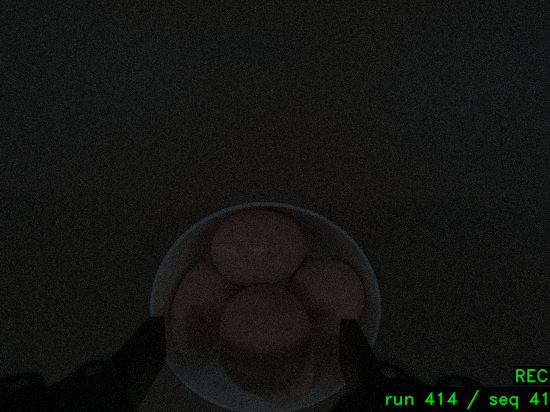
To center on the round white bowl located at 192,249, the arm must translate left.
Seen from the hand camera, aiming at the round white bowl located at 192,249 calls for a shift up.
